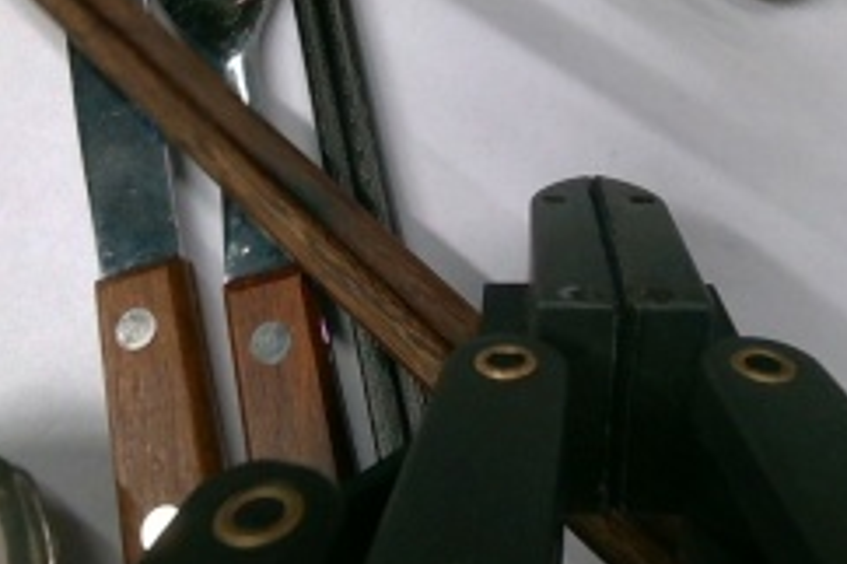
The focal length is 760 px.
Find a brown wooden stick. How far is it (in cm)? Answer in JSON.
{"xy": [376, 278], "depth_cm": 11.0}
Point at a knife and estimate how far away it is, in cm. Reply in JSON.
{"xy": [162, 401], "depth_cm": 10.4}
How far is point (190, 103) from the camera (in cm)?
12.1
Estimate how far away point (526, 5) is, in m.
0.131
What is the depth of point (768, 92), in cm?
12.7
